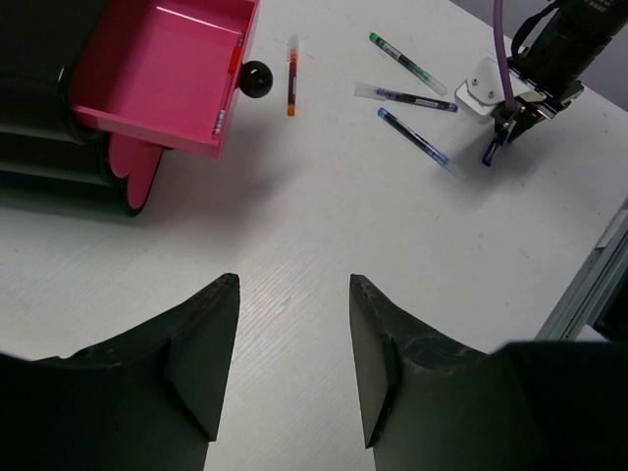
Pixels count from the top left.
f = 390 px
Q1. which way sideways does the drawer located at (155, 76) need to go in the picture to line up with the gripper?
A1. Right.

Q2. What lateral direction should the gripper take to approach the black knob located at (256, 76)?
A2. Left.

